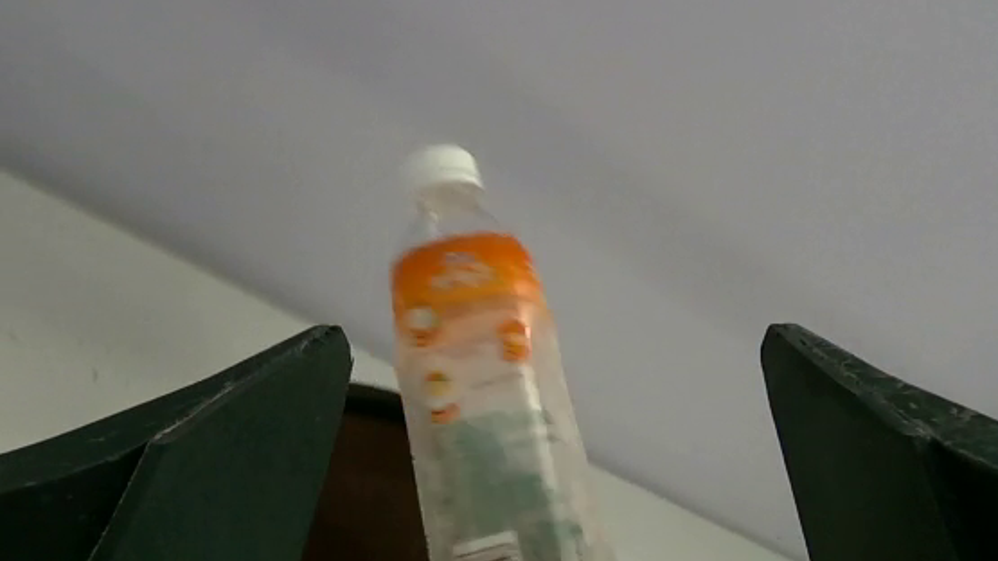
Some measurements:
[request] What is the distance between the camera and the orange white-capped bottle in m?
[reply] 0.251
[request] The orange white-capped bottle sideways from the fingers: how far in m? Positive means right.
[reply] -0.026
